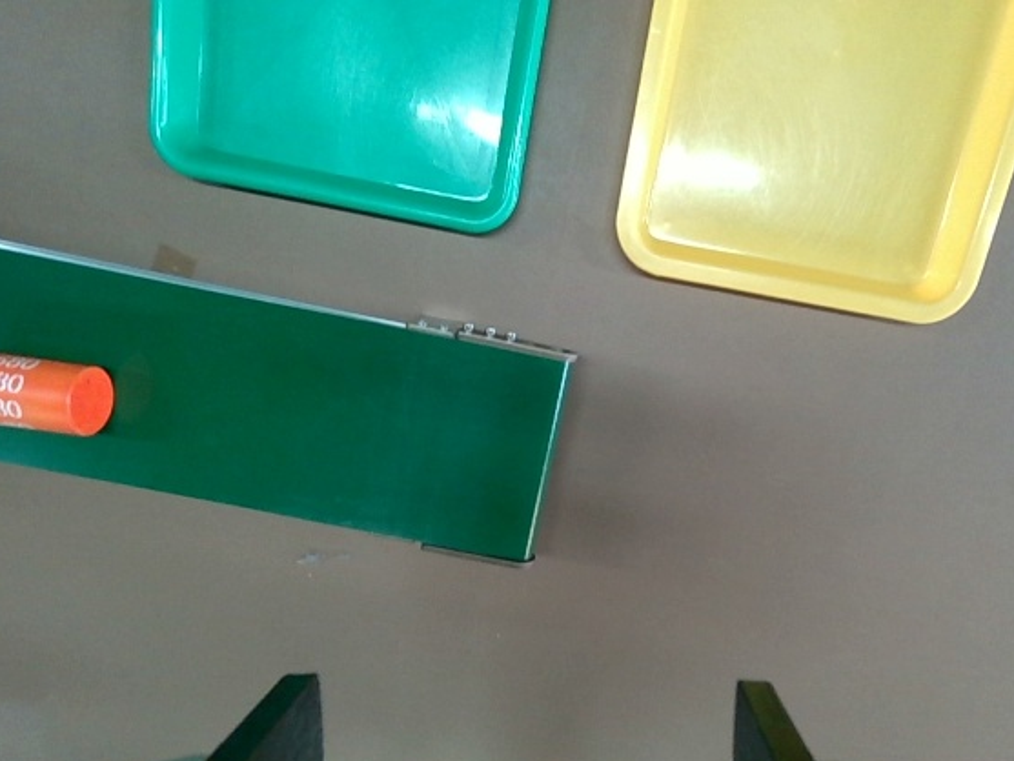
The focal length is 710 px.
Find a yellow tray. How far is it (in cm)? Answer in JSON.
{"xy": [825, 146], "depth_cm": 50.2}
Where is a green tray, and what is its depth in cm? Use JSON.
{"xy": [397, 428], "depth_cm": 48.5}
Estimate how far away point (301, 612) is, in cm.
60.1
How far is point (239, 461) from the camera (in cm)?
48.9
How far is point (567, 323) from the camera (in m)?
0.54
